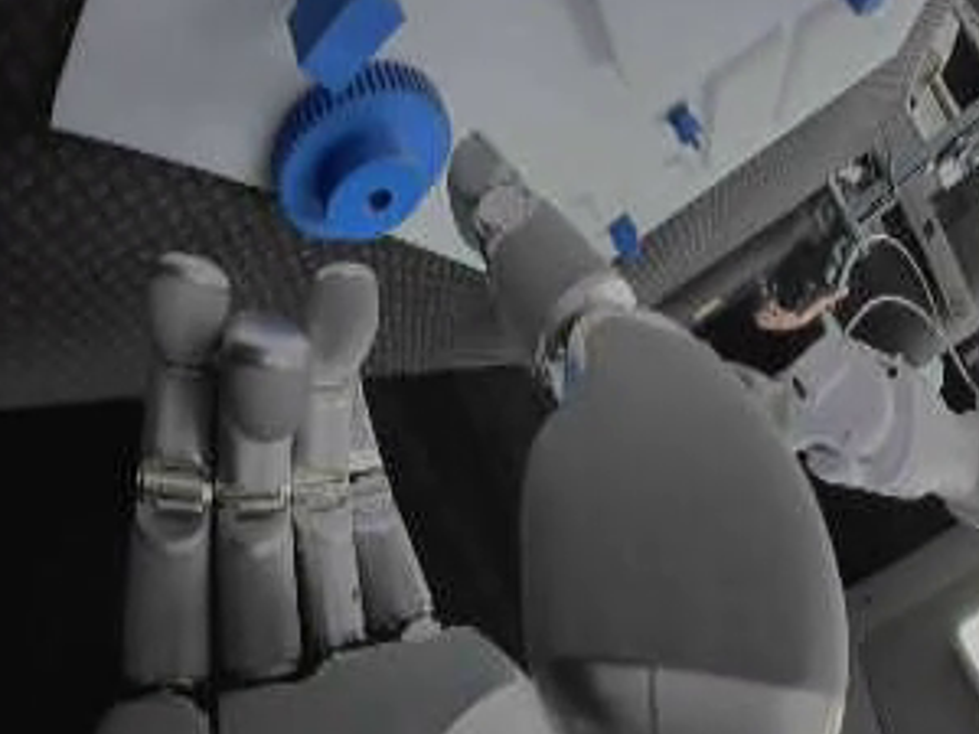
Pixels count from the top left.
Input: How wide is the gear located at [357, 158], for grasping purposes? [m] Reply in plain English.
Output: The gear located at [357, 158]: about 0.058 meters.
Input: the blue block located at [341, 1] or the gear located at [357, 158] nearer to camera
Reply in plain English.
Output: The nearer one is the blue block.
